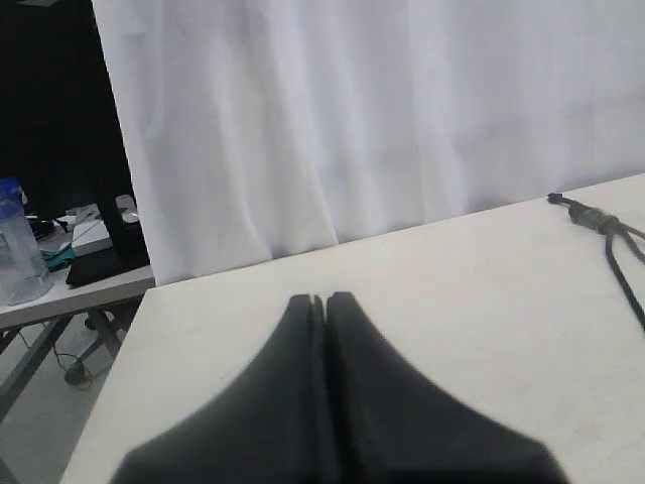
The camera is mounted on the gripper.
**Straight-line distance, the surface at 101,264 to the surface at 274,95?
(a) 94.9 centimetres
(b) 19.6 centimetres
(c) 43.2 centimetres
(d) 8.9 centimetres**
(c)

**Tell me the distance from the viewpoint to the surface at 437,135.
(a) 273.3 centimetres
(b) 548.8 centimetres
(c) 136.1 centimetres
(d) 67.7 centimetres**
(d)

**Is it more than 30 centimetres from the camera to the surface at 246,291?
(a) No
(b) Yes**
(b)

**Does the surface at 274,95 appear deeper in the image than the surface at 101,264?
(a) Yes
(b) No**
(b)

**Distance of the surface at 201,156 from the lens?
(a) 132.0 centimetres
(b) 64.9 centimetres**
(b)

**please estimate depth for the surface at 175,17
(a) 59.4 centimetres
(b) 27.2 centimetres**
(a)

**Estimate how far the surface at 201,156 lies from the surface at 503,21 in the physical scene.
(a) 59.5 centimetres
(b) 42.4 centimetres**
(b)

